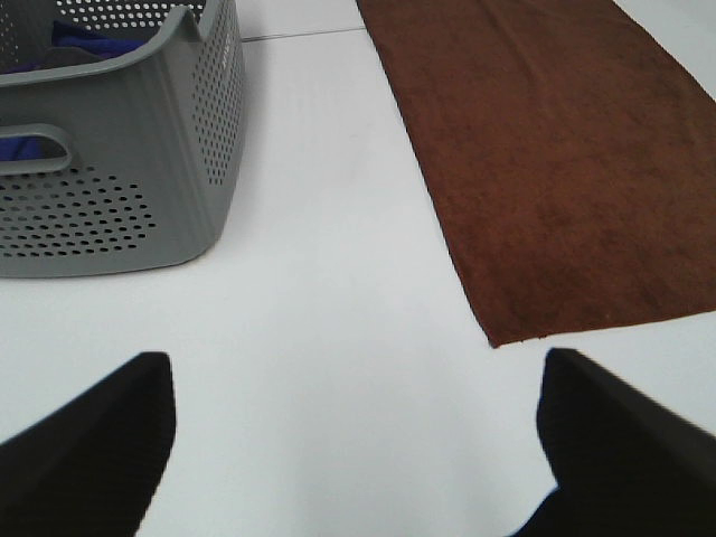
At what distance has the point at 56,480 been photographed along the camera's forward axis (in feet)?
0.25

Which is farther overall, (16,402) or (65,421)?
(16,402)

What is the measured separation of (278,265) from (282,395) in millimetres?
115

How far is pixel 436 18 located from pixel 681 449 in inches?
28.28

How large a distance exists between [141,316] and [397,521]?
0.785ft

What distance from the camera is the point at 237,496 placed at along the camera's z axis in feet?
1.11

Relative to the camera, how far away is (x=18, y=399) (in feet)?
1.26

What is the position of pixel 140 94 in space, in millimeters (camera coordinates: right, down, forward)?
(-128, -89, 330)

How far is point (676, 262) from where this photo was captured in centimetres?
45.2

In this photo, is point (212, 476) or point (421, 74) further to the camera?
point (421, 74)

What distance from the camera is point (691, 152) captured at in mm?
539

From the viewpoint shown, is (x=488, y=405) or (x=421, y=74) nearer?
(x=488, y=405)

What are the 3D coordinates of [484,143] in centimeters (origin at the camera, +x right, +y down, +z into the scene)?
(12.9, -10.0, 55.3)

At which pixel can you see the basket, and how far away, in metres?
[113,168], 0.362 metres

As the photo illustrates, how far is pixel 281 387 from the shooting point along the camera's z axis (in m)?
0.39

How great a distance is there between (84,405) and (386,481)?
0.940 ft

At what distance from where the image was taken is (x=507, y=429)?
14.34 inches

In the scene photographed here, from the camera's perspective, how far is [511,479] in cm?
34.4
